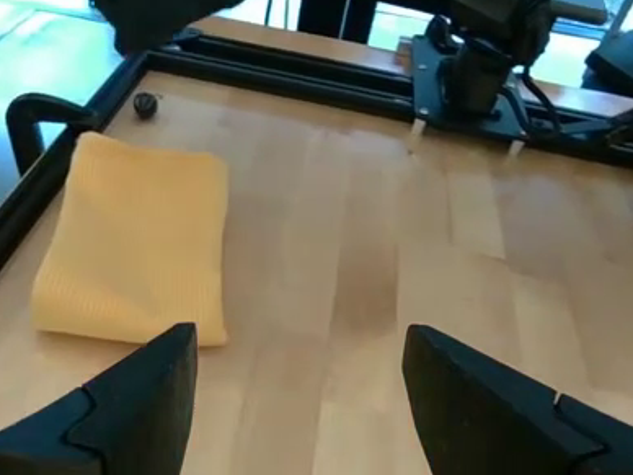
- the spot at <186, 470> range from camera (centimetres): 29.0
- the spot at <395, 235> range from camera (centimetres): 47.0
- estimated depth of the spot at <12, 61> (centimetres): 213.4
